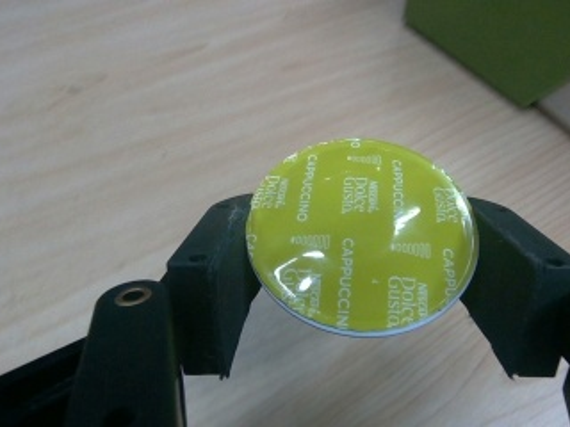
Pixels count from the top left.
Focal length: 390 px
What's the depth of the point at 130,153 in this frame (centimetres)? 22.8
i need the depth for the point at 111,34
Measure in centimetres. 29.9
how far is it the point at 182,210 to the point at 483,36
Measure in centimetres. 20.9
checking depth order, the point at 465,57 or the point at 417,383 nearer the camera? point at 417,383
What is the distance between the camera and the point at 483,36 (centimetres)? 23.0
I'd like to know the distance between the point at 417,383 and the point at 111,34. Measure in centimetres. 30.9
